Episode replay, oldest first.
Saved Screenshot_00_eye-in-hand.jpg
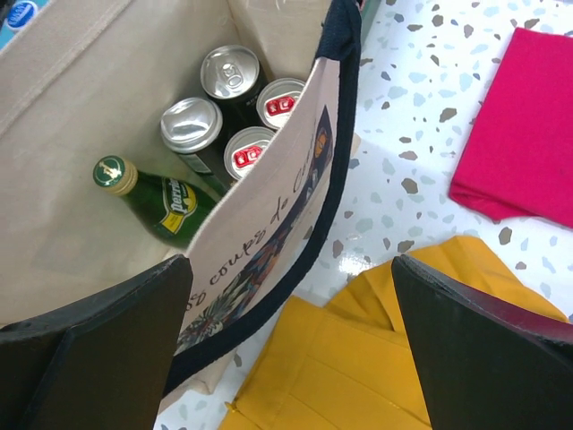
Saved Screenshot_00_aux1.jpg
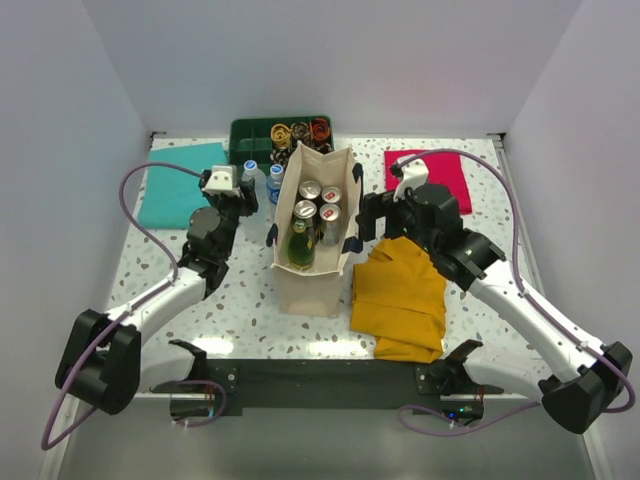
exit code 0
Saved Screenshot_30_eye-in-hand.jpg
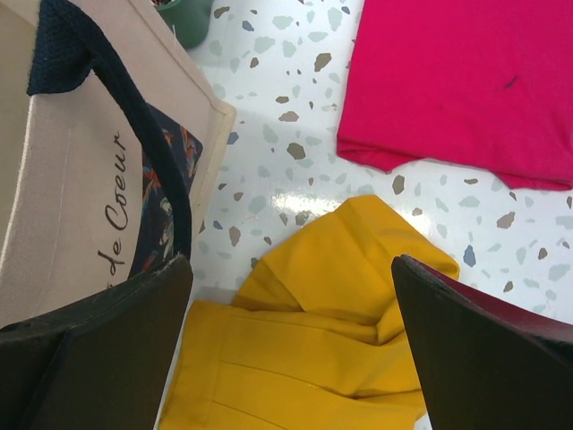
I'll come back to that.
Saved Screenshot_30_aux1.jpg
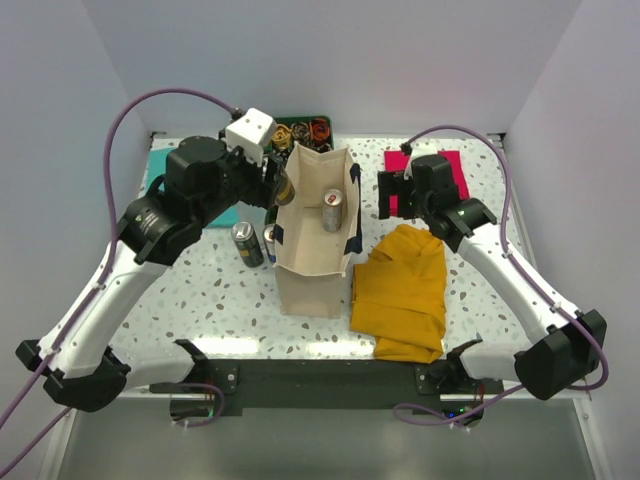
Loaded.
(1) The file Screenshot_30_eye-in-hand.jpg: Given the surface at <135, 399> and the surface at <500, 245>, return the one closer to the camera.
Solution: surface at <135, 399>
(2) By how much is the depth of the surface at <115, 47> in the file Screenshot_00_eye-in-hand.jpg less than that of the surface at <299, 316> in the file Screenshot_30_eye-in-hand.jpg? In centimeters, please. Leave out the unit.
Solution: 8.5
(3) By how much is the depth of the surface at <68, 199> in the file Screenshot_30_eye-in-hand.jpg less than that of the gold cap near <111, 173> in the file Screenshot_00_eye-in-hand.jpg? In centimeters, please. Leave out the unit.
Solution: 10.2
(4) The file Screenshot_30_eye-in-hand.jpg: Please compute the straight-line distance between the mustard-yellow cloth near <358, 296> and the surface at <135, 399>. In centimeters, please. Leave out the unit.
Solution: 25.6
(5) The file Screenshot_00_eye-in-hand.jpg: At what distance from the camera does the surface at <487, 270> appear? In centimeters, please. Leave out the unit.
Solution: 33.3
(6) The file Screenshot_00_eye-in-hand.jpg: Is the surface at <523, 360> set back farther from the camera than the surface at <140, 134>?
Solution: no
